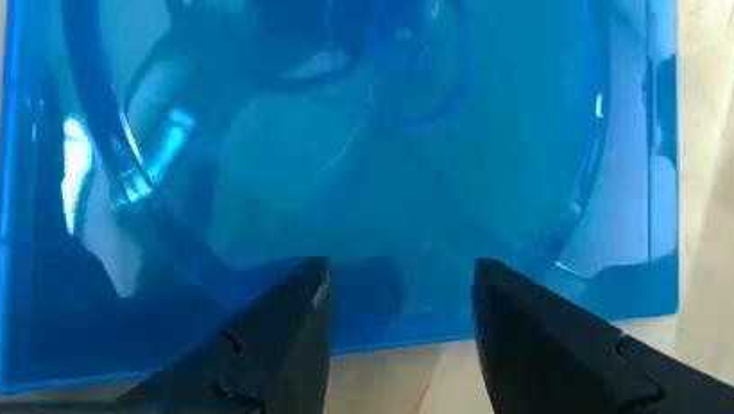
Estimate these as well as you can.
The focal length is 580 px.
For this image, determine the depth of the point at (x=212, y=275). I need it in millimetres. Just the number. 99
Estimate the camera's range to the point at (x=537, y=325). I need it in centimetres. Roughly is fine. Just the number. 8
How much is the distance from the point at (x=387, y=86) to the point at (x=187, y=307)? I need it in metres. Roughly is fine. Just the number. 0.06
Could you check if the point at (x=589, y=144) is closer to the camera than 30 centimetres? Yes
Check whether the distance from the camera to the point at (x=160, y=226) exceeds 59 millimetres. Yes
